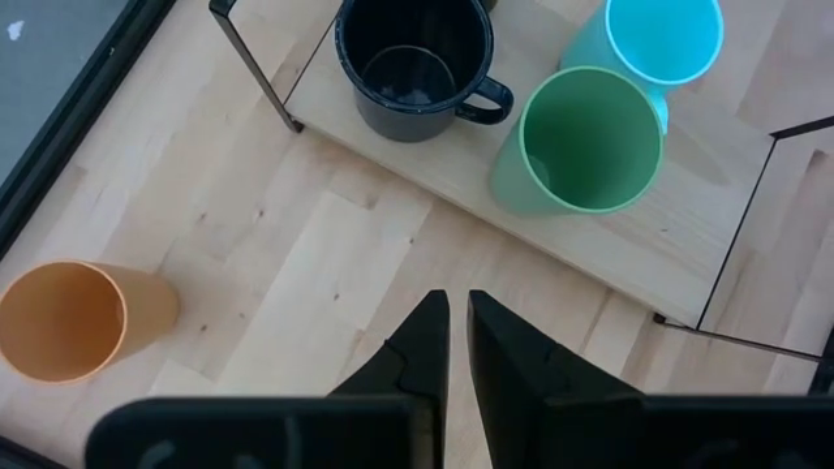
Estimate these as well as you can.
how far to the orange cup at (69, 319) from the fingertips
Answer in centimeters. Round it. Reply in plain English. 34cm, roughly.
